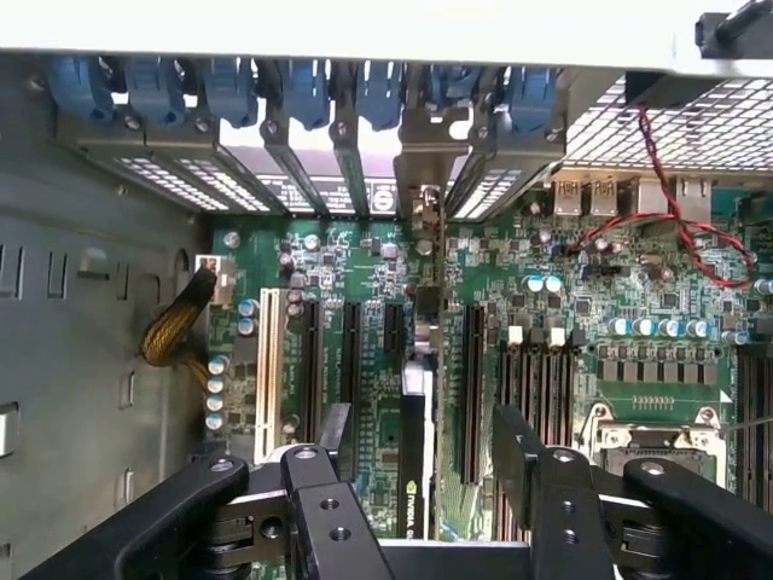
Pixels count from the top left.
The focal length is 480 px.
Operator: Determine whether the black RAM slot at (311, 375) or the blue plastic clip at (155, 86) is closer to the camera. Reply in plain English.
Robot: The blue plastic clip is nearer.
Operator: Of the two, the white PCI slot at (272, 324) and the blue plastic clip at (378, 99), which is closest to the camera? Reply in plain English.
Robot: The blue plastic clip is nearer the lens.
